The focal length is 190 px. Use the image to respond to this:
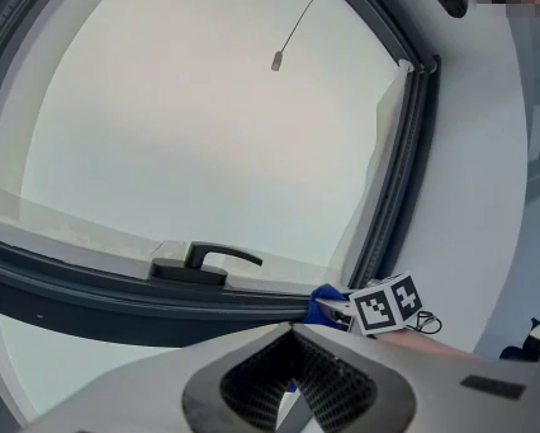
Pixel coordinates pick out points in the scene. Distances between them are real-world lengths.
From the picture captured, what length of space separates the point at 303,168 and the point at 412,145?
1.075 feet

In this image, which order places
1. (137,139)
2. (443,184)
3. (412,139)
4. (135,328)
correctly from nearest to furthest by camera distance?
(135,328) < (137,139) < (443,184) < (412,139)

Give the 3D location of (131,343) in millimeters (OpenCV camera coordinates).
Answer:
(-206, 178, 216)

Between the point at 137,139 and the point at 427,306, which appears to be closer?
the point at 137,139

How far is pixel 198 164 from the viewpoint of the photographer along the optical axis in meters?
0.286

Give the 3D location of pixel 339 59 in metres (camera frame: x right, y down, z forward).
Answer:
(0.147, -0.361, 0.353)

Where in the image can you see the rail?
(76,287)

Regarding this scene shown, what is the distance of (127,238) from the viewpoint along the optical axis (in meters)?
0.258

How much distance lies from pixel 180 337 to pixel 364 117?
58.6cm

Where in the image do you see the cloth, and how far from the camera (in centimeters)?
[326, 292], 34.9 centimeters

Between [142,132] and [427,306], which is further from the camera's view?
[427,306]

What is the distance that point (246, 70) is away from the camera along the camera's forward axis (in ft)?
0.930

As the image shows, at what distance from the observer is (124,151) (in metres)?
0.236

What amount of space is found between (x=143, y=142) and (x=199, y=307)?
0.815 ft

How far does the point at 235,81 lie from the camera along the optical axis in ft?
0.920

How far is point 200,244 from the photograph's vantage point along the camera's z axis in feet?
0.930

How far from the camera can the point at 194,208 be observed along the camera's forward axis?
0.973 feet

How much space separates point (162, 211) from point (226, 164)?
4.79 inches

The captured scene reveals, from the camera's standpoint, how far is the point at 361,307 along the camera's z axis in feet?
0.785
